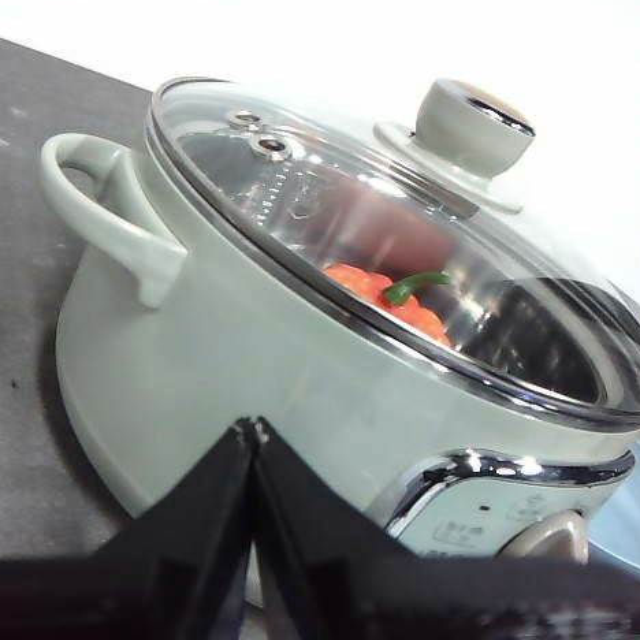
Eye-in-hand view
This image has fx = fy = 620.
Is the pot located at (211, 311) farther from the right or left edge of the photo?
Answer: right
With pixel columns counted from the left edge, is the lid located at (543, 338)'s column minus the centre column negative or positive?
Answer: positive
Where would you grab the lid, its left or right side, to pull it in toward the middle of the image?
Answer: left
